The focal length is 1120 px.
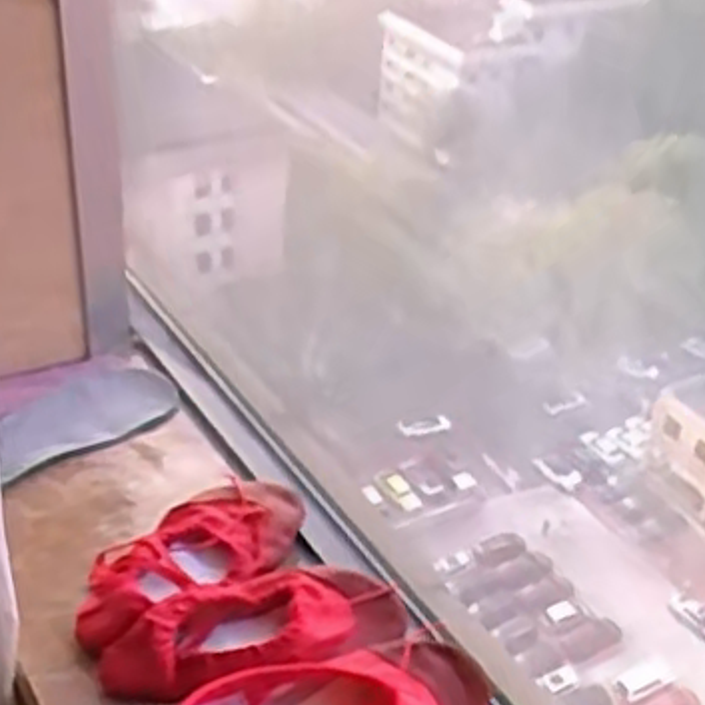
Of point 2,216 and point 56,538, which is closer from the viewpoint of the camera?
point 56,538

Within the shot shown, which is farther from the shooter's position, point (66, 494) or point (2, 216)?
point (2, 216)

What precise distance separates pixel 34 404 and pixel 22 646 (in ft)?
0.71

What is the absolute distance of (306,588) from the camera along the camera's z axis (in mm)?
645

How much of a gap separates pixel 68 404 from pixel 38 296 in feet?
0.48

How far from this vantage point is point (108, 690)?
61.4cm

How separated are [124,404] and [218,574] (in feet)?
0.64

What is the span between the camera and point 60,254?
3.008 ft

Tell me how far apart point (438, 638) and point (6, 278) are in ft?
1.60

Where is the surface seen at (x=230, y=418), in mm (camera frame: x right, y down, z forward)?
(-108, 59, 994)

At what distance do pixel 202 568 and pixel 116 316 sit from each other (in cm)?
34.3

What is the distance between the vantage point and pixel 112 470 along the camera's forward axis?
0.78m

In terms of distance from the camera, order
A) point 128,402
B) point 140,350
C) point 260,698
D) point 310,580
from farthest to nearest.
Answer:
point 140,350, point 128,402, point 310,580, point 260,698

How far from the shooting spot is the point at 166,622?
61.1cm

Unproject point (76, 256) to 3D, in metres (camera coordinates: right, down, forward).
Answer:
(-0.225, -0.078, 0.927)

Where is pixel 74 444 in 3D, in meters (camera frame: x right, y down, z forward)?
(-0.196, 0.065, 0.796)

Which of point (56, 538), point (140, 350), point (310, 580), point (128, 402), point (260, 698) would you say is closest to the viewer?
point (260, 698)

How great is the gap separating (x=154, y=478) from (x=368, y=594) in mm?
192

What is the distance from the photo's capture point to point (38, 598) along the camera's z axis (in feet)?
2.23

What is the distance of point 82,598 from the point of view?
2.206 feet

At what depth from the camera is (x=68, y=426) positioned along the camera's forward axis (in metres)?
0.80

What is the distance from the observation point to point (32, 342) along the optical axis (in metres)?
0.95

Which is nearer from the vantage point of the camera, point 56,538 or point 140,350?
point 56,538
